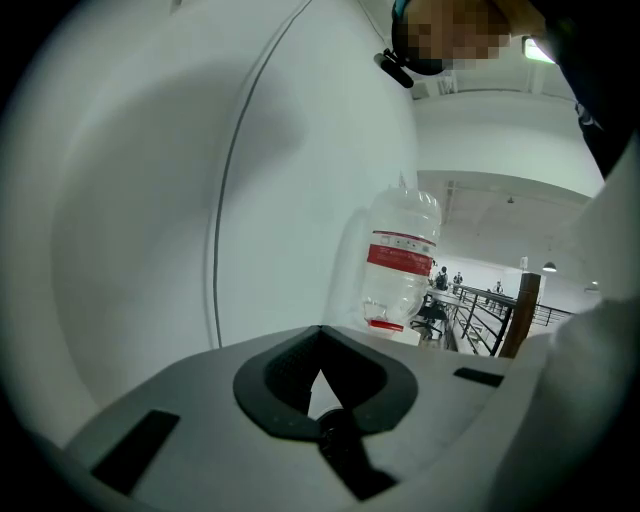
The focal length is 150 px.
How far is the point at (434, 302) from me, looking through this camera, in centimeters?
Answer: 236.3 centimeters
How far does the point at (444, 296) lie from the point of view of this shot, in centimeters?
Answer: 250.0 centimeters
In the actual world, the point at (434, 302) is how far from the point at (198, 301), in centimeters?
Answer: 328.3 centimeters
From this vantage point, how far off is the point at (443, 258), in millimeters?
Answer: 4159 millimeters
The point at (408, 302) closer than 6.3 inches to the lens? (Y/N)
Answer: N
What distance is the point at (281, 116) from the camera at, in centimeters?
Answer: 21.6 centimeters
